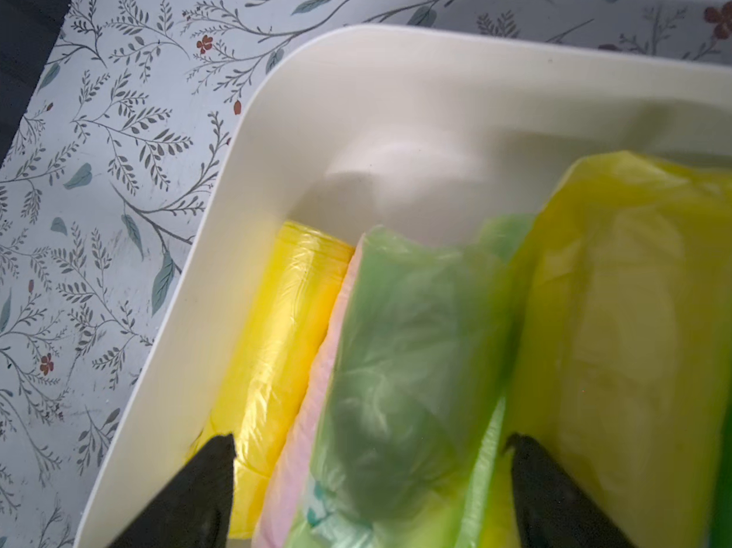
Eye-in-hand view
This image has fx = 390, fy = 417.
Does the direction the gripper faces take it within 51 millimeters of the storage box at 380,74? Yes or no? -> no
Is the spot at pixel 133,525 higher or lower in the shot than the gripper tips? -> lower
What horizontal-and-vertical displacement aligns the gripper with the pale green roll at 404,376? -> right: 6 millimeters, up: 13 millimeters
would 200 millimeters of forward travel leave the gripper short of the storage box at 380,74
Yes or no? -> no
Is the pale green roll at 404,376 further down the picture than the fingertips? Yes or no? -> no
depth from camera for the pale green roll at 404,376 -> 100 millimeters
